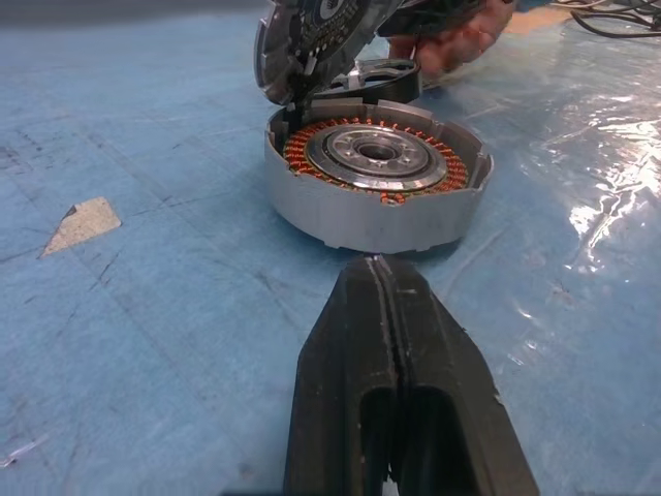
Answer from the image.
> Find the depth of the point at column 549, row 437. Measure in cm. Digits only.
11.0
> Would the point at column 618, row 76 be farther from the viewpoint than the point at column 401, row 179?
Yes
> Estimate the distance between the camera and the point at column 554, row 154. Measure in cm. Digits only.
25.2
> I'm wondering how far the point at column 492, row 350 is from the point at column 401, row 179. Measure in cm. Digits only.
7.0
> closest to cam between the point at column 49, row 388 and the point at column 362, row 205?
point at column 49, row 388
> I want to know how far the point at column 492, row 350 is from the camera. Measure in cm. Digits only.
13.0
